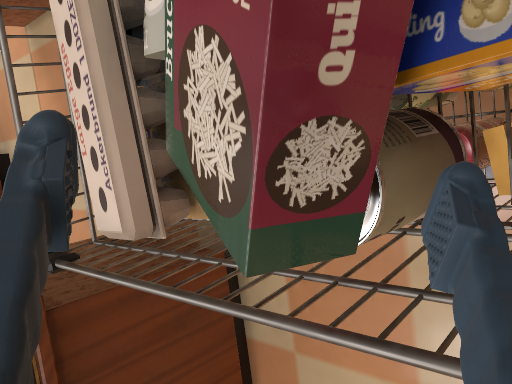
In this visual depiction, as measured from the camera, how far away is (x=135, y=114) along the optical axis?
44.4 cm

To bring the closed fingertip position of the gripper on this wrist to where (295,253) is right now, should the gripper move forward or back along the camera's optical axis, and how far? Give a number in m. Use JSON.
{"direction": "forward", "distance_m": 0.065}

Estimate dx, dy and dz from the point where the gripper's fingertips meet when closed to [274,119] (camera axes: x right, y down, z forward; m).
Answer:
(0.007, -0.023, 0.022)

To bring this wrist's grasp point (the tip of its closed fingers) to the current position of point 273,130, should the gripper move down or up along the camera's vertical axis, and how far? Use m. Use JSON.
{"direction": "up", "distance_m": 0.019}

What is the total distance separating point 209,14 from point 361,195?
0.113 meters

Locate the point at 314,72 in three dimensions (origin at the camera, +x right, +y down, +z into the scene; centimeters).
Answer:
(2.3, -4.7, 19.5)

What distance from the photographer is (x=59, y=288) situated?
1514 mm

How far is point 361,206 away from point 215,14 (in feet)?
0.377

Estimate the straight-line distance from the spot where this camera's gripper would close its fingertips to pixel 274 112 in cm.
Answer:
3.3

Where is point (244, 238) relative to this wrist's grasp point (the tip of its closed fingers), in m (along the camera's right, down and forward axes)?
(-0.006, 0.028, 0.053)

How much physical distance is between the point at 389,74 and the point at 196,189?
0.437ft

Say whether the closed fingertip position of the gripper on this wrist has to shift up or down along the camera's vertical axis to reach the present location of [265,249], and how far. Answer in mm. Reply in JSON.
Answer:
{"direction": "down", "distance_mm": 33}

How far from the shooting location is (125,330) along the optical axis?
57.81 inches

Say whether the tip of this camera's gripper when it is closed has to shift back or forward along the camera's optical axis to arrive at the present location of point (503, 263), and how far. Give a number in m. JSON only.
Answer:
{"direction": "back", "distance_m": 0.048}

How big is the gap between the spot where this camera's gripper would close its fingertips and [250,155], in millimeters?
34

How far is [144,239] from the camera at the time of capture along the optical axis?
227.9 centimetres

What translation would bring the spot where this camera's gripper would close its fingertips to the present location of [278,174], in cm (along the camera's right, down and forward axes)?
(0.9, -0.2, 3.6)

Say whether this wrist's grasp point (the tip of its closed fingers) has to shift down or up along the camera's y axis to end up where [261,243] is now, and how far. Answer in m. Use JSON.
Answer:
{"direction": "down", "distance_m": 0.030}

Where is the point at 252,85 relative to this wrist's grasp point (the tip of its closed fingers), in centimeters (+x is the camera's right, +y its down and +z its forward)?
(-0.2, -3.7, 2.1)

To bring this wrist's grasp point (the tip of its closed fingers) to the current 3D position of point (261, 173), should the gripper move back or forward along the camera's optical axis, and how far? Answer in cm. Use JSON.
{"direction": "forward", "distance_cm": 3.2}
